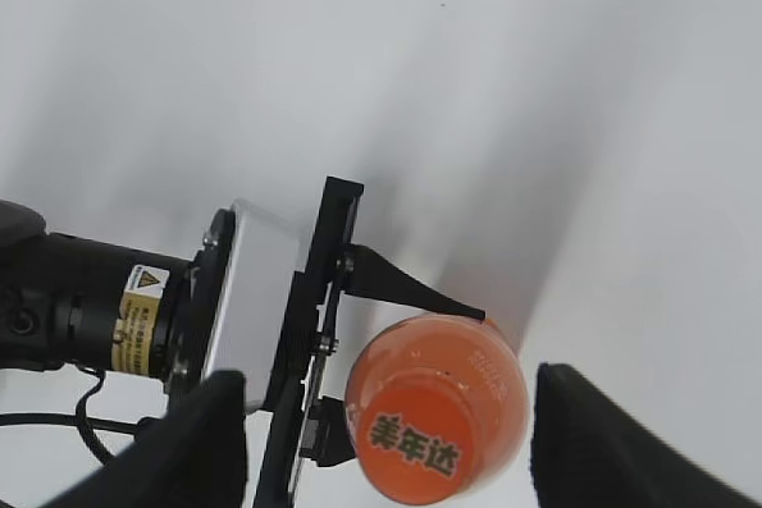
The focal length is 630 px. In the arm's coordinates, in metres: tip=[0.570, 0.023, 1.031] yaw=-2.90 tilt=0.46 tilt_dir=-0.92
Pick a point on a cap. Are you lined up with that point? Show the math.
Cap: at (428, 436)
Spot straight below the gripper: (412, 391)
Offset right in the image ~ 0.004 m
Offset up in the image ~ -0.010 m
Image right, in the arm's axes = (cos(yaw), sin(yaw)) = (cos(-2.90), sin(-2.90)) = (-0.971, -0.239)
Image up, in the arm's axes = (-sin(yaw), cos(yaw)) = (0.239, -0.971)
Move = offset right * image right + offset up * image up = 0.004 * (-0.971, -0.239) + (-0.010) * (0.239, -0.971) = (-0.006, 0.009) m
Goal = tip + move = (0.570, 0.023) + (-0.006, 0.009) = (0.564, 0.032) m
Distance to move = sqrt((-0.006)**2 + 0.009**2) = 0.011 m
Lined up (within 0.02 m)? 0.011 < 0.02, so yes
